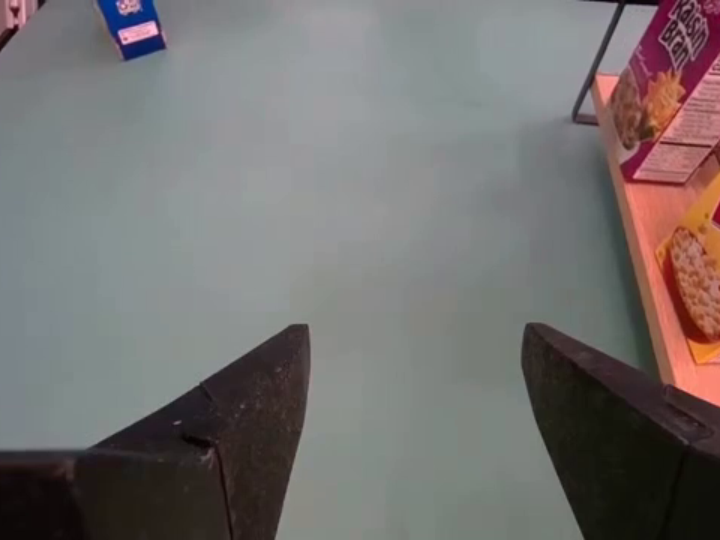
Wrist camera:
**I'm trying to figure out if the spot at (573,321) or the lone blue box located at (131,27) is closer to the camera. Which?**
The spot at (573,321).

**Tell me how far it is between the spot at (96,252) and the lone blue box located at (131,27).**
22.8 centimetres.

**I need the actual distance from the spot at (627,90) to the spot at (224,384), not the on-screen one.**
34.2 centimetres.

**Tell me which of the spot at (354,446) and the spot at (96,252) sits nearer to the lens.**
The spot at (354,446).

**depth from camera for the spot at (224,384)**
7.7 centimetres.

